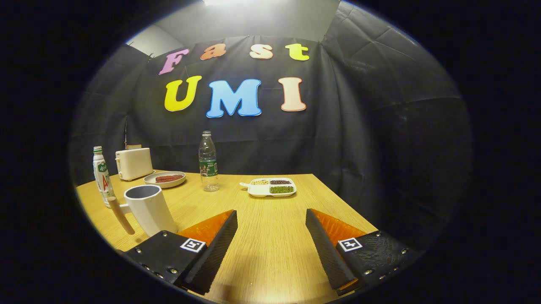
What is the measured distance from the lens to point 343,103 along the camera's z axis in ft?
2.211

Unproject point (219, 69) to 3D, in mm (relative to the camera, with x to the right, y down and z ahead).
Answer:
(-395, -722, 745)

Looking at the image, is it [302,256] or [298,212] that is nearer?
[302,256]

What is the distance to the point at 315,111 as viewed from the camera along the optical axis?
31.09 inches

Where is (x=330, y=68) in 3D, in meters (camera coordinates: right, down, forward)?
(0.383, -0.694, 0.692)

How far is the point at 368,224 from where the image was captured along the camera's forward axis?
200 mm

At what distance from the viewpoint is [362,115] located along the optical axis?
0.595 metres

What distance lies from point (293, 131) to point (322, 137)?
0.179 meters

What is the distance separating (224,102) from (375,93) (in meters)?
0.869

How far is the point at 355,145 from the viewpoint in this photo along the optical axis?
64.8 cm

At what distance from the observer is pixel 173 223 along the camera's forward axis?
6.84 inches

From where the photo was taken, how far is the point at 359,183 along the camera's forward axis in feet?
2.092

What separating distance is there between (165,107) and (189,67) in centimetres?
42.3

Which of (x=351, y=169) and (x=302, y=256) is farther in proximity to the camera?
(x=351, y=169)

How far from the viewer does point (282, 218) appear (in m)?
0.274

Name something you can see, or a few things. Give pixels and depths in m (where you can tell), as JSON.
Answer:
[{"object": "clear bottle", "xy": [208, 162]}, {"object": "cup", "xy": [150, 209]}, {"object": "tabletop", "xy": [270, 219], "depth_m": 0.270}]

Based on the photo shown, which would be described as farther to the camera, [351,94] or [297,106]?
[297,106]

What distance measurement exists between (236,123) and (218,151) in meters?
0.225
